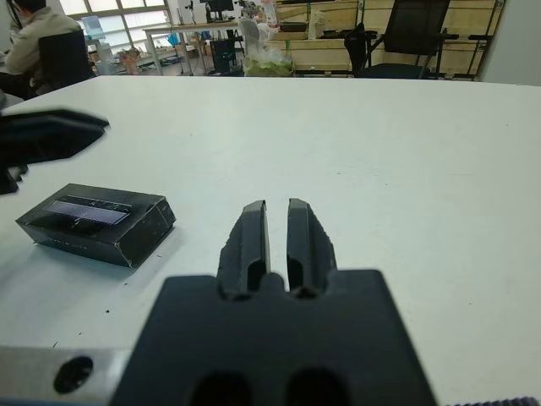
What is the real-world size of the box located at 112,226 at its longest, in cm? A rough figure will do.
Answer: around 12 cm
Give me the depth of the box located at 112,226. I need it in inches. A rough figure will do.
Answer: Depth: 7 in.
